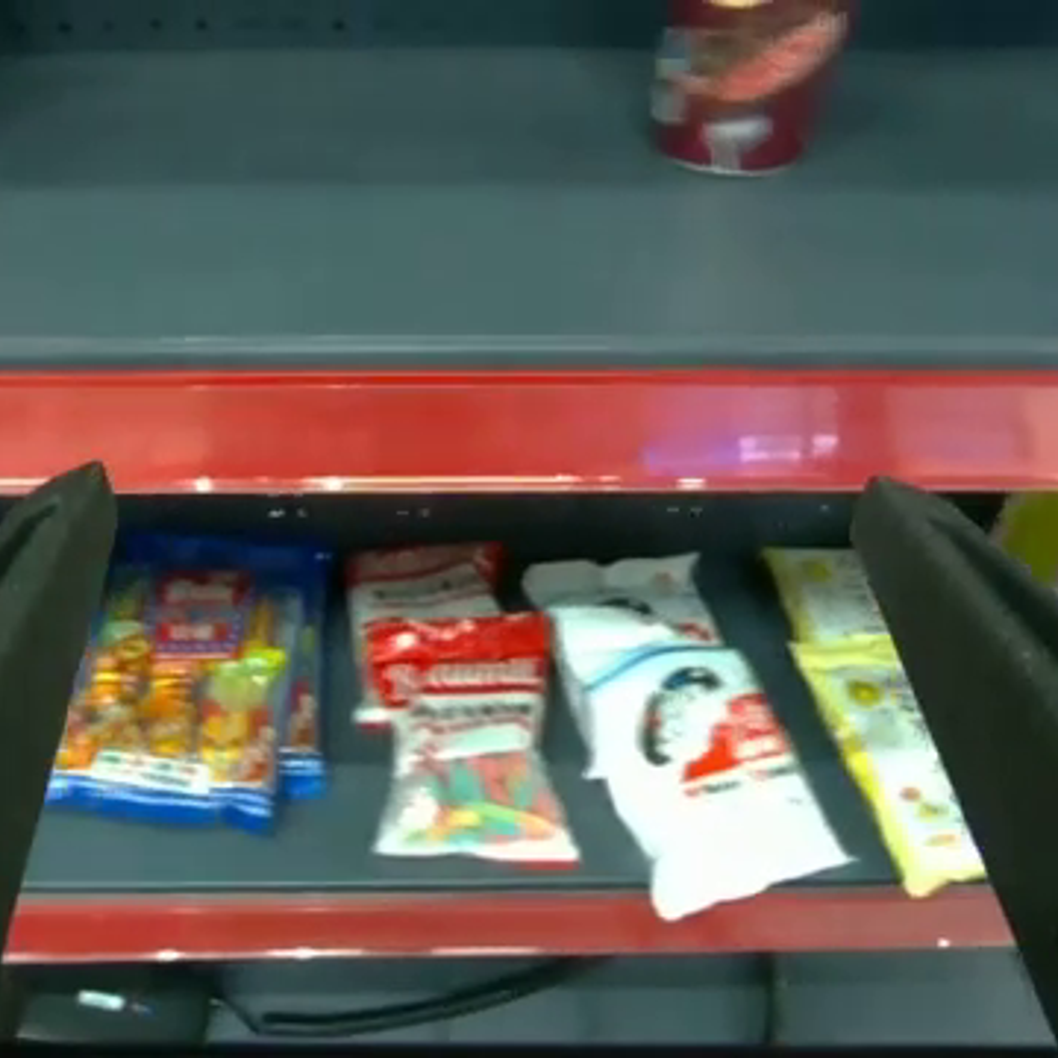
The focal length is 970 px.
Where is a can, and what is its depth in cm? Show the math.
Pixel: (750, 48)
Edge pixels: (653, 88), (821, 88)
Span in pixels = 821 − 653 = 168 px
Physical span ≈ 6.4 cm
Distance from the camera = focal length × physical span ÷ span in pixels = 970 × 6.4 ÷ 168 = 37.0 cm
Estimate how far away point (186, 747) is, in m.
0.601
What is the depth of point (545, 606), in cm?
70.3
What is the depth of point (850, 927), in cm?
58.0
